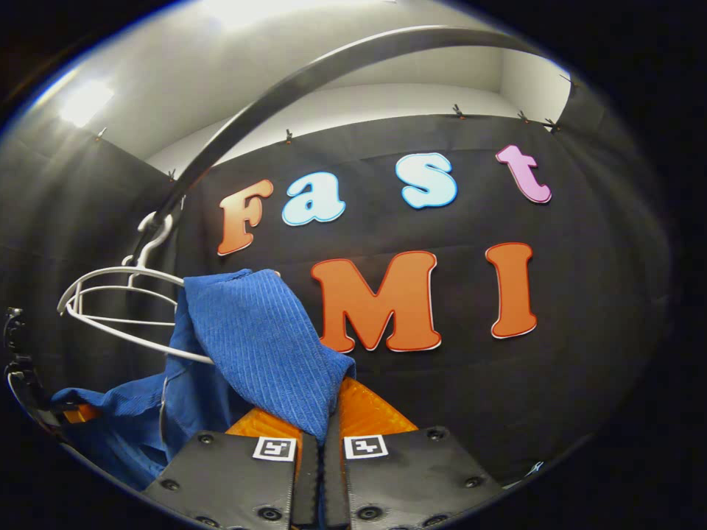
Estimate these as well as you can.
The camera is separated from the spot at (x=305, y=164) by 94.5 cm.
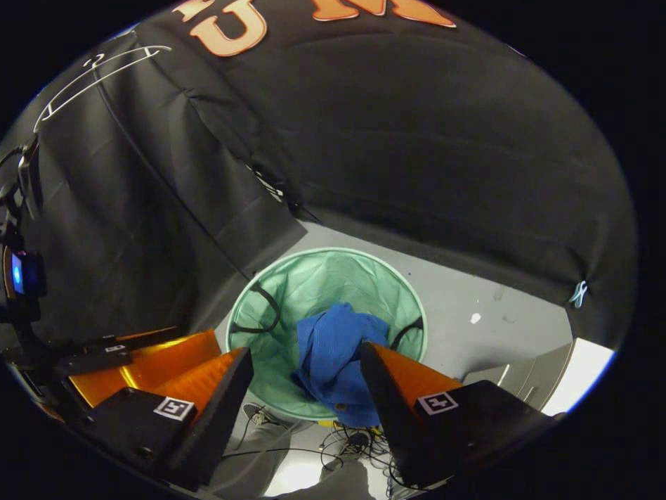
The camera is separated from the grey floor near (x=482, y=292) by 73.9 cm.
